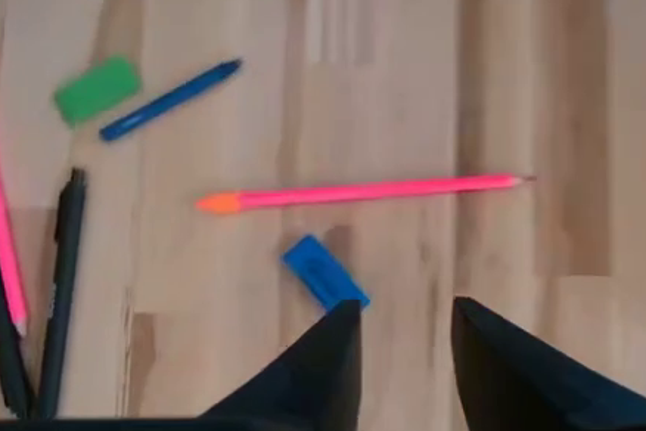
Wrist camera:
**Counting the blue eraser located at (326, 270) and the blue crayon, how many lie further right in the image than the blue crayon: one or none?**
one

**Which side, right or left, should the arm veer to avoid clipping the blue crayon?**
right

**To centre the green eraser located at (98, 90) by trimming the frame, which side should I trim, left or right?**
right

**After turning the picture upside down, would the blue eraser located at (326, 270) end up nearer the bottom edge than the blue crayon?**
no

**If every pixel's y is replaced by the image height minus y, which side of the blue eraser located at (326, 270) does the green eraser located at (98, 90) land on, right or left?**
left

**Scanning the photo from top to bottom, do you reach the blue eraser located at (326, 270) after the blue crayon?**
yes

